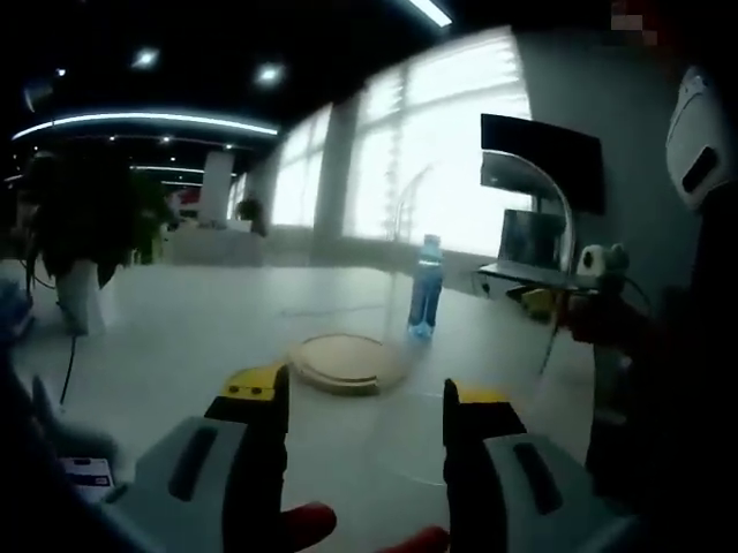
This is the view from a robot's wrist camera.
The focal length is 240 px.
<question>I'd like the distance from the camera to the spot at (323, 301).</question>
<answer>About 68.6 centimeters</answer>
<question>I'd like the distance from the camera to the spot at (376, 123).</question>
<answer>About 213.2 centimeters</answer>
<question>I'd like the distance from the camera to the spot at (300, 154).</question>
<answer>About 334.4 centimeters</answer>
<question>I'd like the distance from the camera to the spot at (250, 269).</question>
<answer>About 101.2 centimeters</answer>
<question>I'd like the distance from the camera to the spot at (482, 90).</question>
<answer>About 128.7 centimeters</answer>
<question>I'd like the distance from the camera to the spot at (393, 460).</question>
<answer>About 17.4 centimeters</answer>
